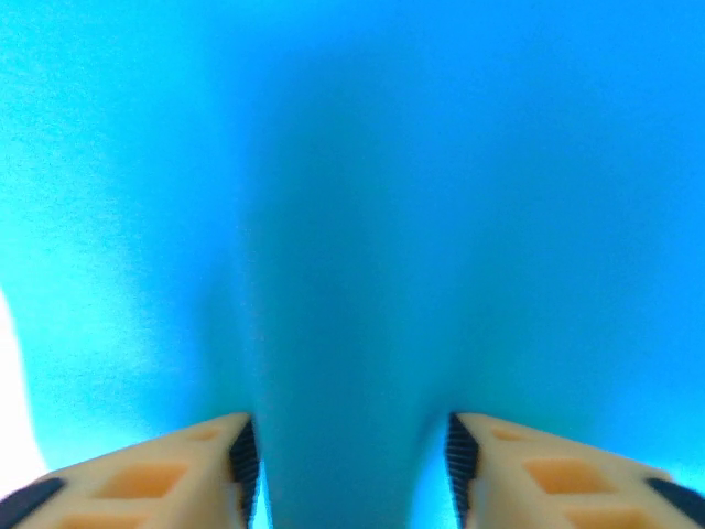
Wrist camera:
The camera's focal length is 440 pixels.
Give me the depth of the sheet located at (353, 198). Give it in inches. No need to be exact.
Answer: Close to 3 inches.
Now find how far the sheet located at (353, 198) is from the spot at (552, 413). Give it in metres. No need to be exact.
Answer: 0.06 metres or so.
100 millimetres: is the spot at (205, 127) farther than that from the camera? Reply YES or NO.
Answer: NO
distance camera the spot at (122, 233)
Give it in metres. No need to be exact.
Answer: About 0.08 metres from the camera.
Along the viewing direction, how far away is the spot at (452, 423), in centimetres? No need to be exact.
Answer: Roughly 9 centimetres.
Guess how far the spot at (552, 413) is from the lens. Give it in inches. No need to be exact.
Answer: Somewhere near 3 inches.
